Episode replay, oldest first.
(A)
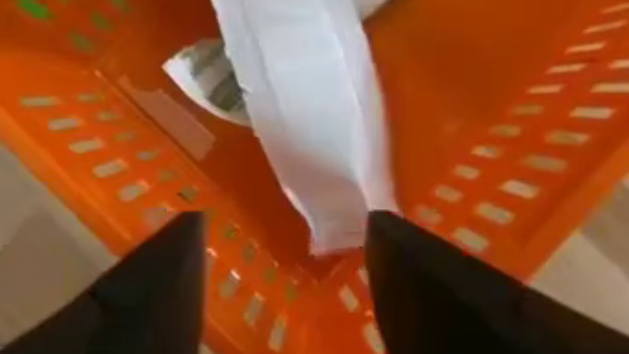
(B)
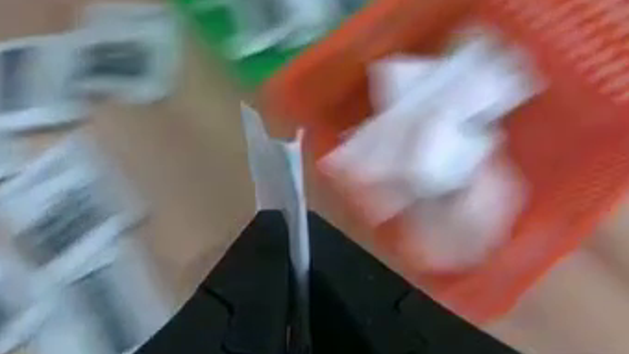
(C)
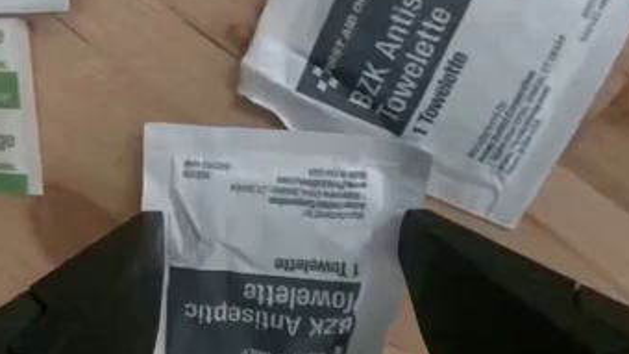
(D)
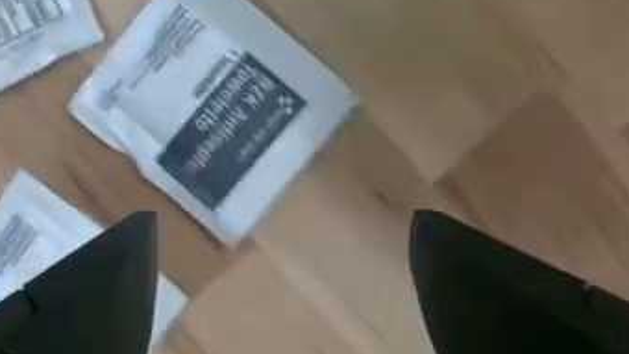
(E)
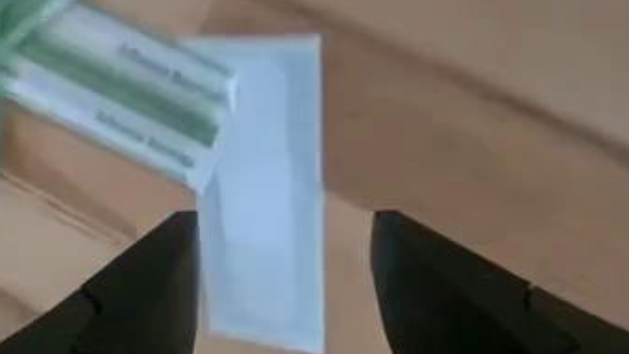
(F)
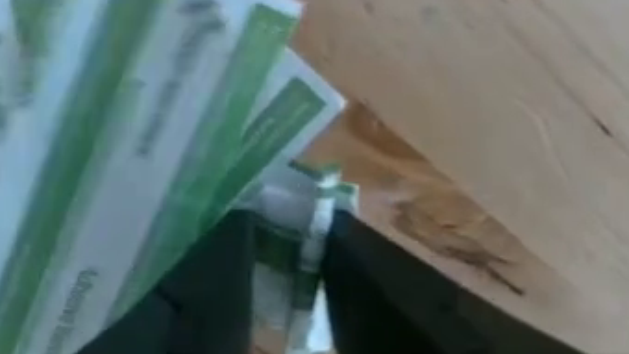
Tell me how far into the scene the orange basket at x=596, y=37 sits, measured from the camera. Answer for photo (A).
156 mm, roughly.

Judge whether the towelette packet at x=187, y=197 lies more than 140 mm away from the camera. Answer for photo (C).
No.

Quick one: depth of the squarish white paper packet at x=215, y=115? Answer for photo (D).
Around 151 mm.

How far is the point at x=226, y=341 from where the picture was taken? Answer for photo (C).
It's about 116 mm away.

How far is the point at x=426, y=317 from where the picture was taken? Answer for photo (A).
The depth is 84 mm.

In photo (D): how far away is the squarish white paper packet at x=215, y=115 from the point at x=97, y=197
It's about 38 mm.

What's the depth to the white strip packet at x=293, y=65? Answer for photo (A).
It's about 143 mm away.

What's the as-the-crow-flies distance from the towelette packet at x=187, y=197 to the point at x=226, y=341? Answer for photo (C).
I get 29 mm.

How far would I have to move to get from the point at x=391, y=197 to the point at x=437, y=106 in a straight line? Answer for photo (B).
My estimate is 47 mm.

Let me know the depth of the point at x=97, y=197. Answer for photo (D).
Close to 153 mm.

